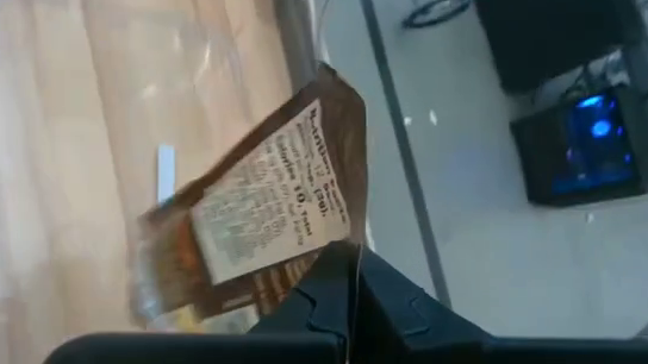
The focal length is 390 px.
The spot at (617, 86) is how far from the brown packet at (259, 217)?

Roughly 7.0ft.

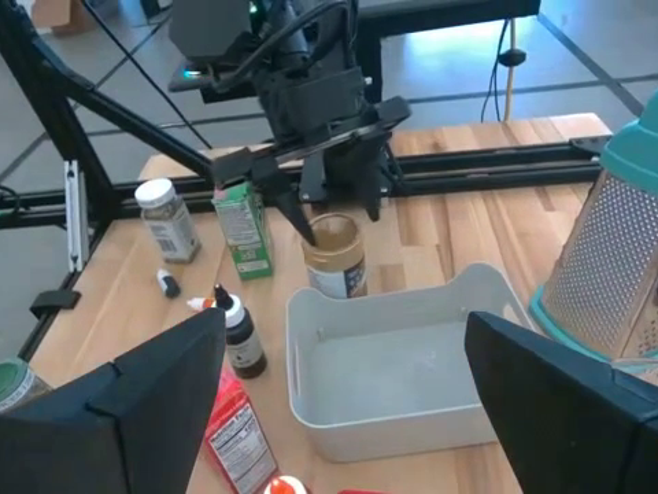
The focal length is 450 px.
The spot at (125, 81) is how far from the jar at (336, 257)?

Roughly 11.4ft.

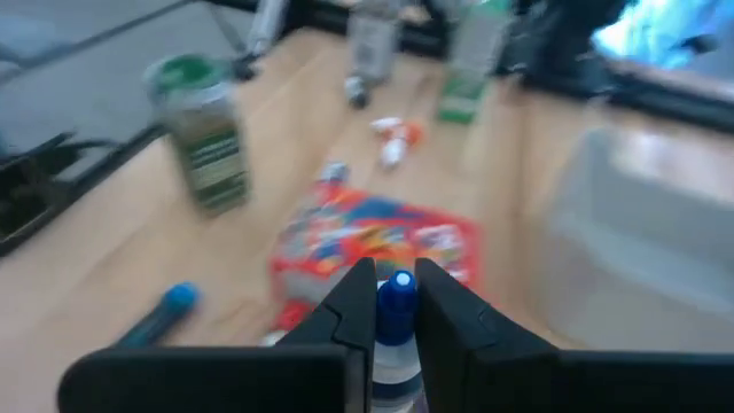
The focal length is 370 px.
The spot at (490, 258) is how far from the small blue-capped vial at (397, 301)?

Roughly 0.7ft.

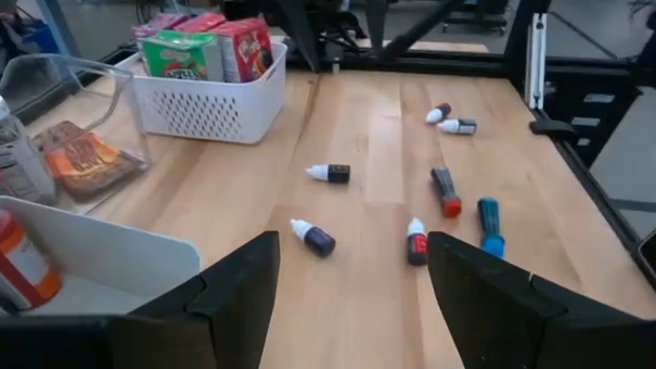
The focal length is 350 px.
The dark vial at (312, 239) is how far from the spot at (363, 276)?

Roughly 0.2ft.

